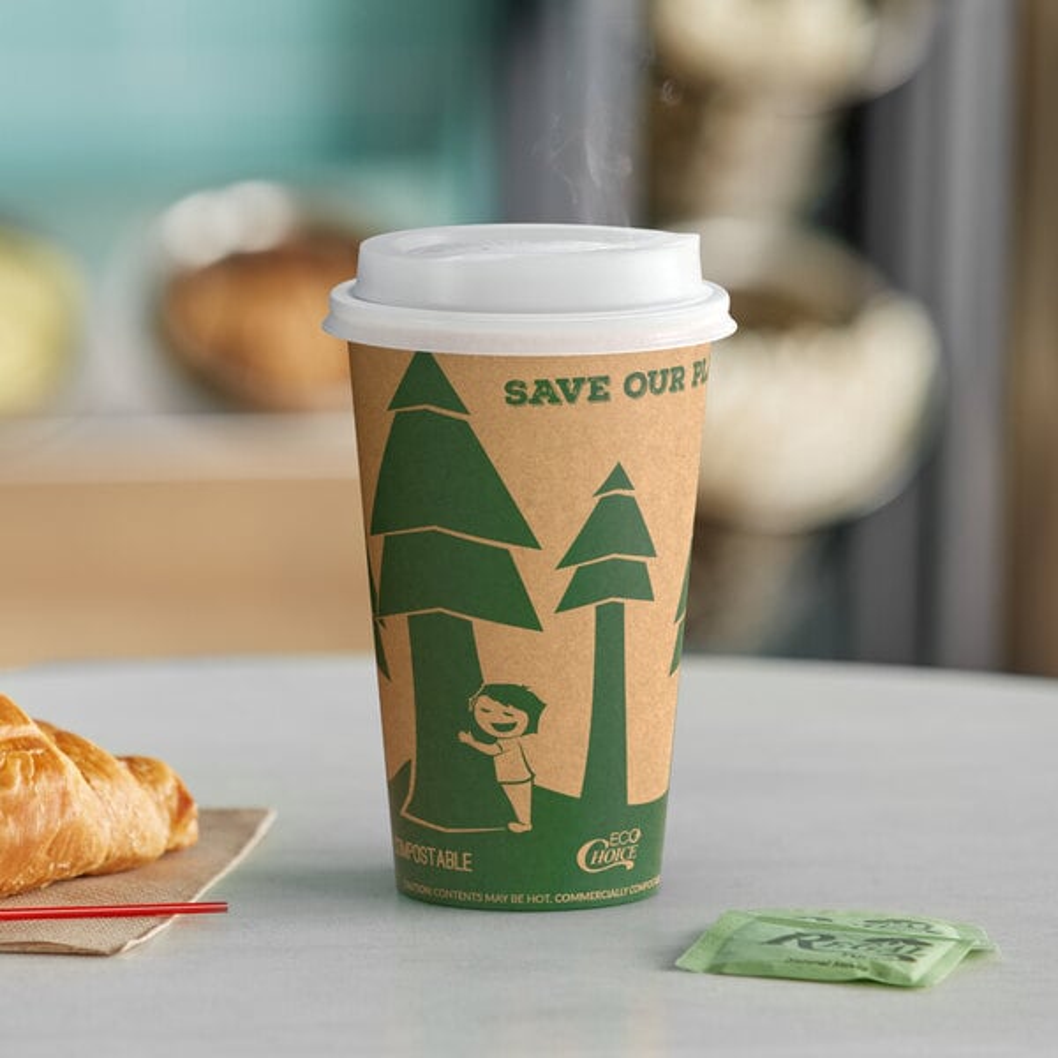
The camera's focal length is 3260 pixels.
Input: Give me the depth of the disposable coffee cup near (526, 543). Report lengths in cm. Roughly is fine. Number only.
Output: 73
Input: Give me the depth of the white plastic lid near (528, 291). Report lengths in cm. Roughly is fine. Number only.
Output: 72
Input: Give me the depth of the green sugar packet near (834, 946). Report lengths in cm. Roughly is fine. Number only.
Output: 70
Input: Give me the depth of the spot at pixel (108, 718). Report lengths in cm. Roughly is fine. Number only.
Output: 95
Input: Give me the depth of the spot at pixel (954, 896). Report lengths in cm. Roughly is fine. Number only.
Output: 75
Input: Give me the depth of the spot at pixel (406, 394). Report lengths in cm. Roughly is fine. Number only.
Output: 73
